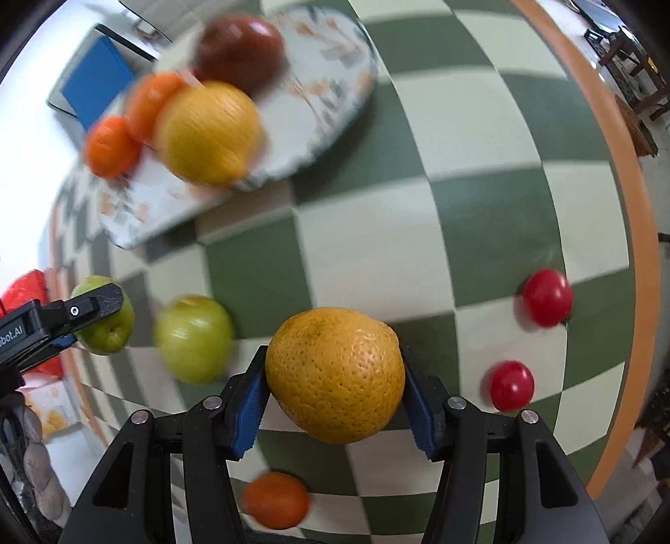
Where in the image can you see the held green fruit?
(107, 335)

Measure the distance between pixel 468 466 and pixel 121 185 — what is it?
0.33 meters

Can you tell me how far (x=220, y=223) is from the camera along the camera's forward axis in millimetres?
173

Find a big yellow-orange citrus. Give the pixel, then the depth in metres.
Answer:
[336,373], 0.077 metres

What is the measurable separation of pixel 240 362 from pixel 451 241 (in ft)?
0.54

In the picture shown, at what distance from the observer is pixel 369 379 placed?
0.255ft

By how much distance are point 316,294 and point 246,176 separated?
81mm

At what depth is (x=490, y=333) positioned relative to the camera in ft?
0.43

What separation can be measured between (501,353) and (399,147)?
138 mm

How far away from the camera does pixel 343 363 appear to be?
0.08 m

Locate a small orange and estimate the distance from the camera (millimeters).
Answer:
(276, 500), 134 millimeters

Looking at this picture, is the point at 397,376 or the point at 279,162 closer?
the point at 397,376

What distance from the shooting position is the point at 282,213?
0.525 feet

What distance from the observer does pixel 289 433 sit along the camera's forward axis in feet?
0.56

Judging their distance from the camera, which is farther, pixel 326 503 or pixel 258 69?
pixel 326 503

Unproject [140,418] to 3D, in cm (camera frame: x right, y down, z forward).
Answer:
(-6.1, 4.5, 5.4)

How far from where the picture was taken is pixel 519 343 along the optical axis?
12.6 cm

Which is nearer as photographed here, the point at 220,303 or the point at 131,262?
the point at 220,303

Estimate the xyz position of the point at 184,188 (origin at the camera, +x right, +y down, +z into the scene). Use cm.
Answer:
(-11.6, -6.6, 17.1)

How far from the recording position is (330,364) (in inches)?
3.08
